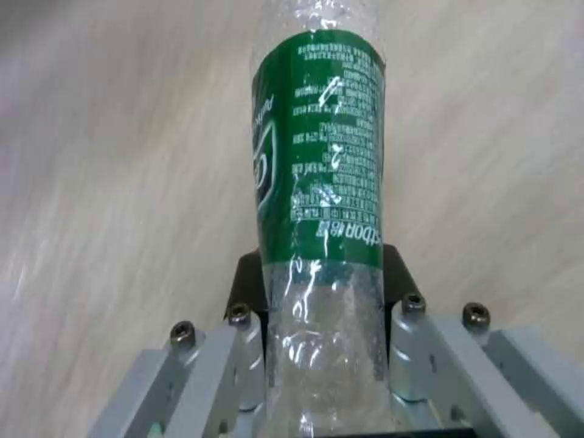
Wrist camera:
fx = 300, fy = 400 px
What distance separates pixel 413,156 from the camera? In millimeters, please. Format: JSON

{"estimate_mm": 223}

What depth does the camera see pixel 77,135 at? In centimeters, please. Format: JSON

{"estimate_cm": 25.6}

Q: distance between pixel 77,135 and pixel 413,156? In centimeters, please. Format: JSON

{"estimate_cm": 27.8}

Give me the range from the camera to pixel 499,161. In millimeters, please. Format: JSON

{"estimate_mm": 216}

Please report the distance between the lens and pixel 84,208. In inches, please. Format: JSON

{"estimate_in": 9.0}

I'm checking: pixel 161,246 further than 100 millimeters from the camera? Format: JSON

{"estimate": true}

